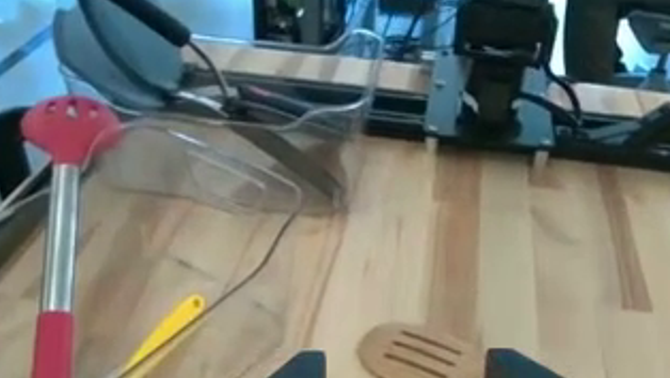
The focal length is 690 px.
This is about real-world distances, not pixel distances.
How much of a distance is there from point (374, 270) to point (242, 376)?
0.471ft

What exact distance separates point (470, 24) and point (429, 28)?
7.079 feet

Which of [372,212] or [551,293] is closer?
[551,293]

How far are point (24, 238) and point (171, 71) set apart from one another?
185 mm

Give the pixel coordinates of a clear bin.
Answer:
[195,210]

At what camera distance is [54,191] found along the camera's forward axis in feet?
1.496

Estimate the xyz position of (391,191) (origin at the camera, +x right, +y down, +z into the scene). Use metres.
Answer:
(0.051, 0.003, 0.629)

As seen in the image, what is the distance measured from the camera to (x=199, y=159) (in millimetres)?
594

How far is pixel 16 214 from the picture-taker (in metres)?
0.552

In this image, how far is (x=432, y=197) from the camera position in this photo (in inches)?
24.44

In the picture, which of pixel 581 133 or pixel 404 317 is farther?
pixel 581 133

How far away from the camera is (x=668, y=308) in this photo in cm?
50.7

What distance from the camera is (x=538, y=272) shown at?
0.537 meters

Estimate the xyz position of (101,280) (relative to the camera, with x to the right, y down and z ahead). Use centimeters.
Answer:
(-17.4, 6.9, 51.5)

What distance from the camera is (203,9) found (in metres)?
3.298

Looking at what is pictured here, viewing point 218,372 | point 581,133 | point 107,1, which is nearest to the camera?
point 218,372

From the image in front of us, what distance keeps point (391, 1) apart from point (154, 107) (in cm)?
248.1

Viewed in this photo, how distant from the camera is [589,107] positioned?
76.9 cm
